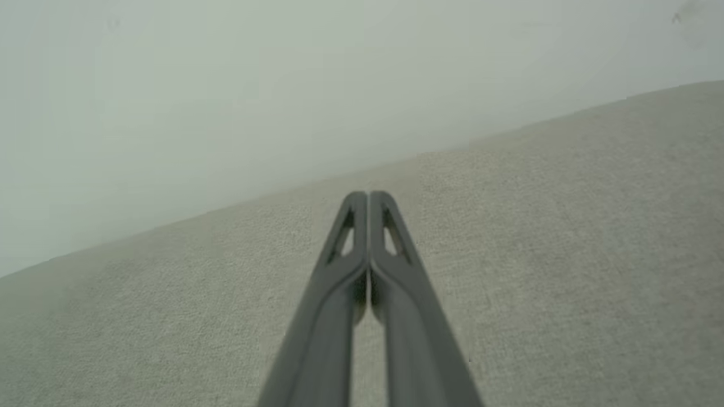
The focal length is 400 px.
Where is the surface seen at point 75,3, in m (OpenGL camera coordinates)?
(-0.407, 0.284, -0.544)

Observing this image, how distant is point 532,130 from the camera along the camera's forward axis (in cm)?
41.2

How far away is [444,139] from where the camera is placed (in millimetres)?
612

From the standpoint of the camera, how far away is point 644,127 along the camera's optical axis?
34.3 cm

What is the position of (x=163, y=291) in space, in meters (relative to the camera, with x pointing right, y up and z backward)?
(-0.183, -0.081, -0.372)

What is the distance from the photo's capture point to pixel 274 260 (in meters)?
0.357

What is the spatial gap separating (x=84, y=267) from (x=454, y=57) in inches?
21.86

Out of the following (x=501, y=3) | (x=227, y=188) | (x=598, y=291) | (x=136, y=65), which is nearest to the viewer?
(x=598, y=291)

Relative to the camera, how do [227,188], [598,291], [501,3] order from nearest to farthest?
[598,291]
[501,3]
[227,188]

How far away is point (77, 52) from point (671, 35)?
0.843 m

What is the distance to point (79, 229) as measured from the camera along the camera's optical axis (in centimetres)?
77.8

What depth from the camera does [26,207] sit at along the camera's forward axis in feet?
2.497

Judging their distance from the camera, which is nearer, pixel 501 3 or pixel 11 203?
pixel 501 3

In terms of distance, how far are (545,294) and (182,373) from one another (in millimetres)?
240

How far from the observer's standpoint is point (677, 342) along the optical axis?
0.188m

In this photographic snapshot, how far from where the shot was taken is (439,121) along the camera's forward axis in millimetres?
598

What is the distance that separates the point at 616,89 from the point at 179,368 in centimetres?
62.0

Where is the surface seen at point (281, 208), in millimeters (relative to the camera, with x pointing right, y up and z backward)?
(-90, -4, -450)

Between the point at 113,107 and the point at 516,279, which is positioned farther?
the point at 113,107

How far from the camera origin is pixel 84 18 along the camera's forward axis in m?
0.554

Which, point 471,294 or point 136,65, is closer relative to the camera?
point 471,294

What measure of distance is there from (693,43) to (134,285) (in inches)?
29.15

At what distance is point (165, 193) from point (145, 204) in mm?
53
